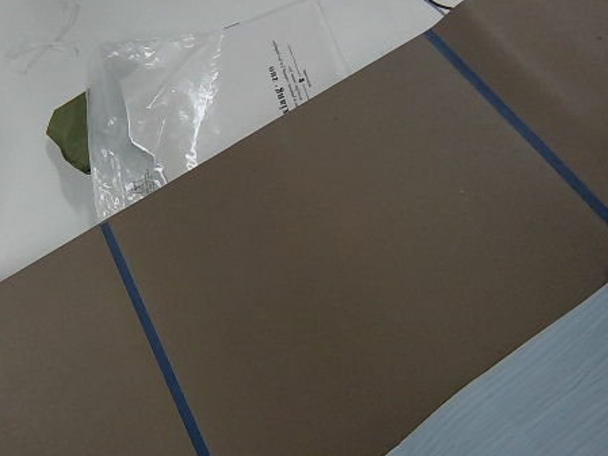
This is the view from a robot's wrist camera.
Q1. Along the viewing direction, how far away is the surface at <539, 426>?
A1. 496 millimeters

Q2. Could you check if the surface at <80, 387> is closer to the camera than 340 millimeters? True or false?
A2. False

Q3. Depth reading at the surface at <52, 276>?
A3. 641 millimeters

